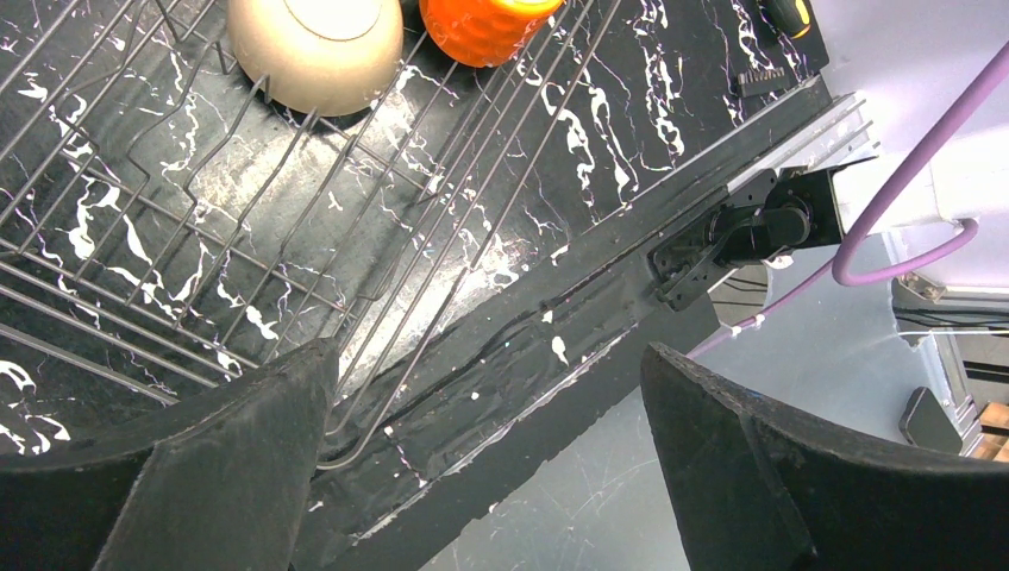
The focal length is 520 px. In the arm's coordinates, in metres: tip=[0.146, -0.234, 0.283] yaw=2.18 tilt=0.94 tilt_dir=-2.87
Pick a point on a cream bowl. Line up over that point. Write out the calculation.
Cream bowl: pixel (324, 44)
Spot straight below the gripper: (343, 309)
Gap right in the picture ≈ -0.025 m
Gap up in the picture ≈ 0.161 m
Picture right, in the arm's axes = (cos(yaw), sin(yaw)) = (cos(2.18), sin(2.18)) = (-0.572, 0.820)
Picture up, in the arm's axes = (-sin(yaw), cos(yaw)) = (-0.820, -0.572)
Move = gap right × picture right + gap up × picture up = -0.025 × (-0.572, 0.820) + 0.161 × (-0.820, -0.572) = (-0.118, -0.113) m
Goal = tip + move = (0.146, -0.234) + (-0.118, -0.113) = (0.028, -0.347) m
Length of the move = √((-0.118)² + (-0.113)²) = 0.163 m
Lined up to begin with (within 0.02 m)? 0.163 ≥ 0.02, so no
